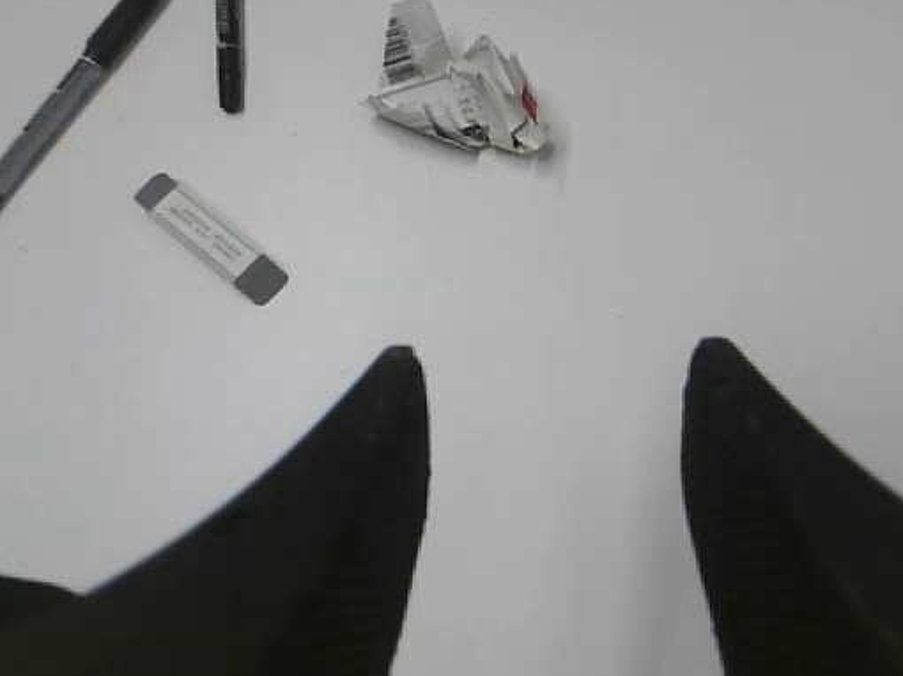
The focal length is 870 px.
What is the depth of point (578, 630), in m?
0.283
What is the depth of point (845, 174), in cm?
35.0
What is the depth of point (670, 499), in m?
0.299
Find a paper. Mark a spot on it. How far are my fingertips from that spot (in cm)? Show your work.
Where the fingertips would meet: at (561, 413), depth ≈ 12.1 cm
Paper: at (473, 103), depth ≈ 33.3 cm
Forward = object depth - fingertip depth = 33.3 - 12.1 = 21.2 cm
Right of the fingertips ≈ -3.6 cm
Down from the fingertips ≈ -7.4 cm
Distance = √(forward² + right² + down²) = √(21.2² + (-3.6)² + (-7.4)²) = 22.7 cm
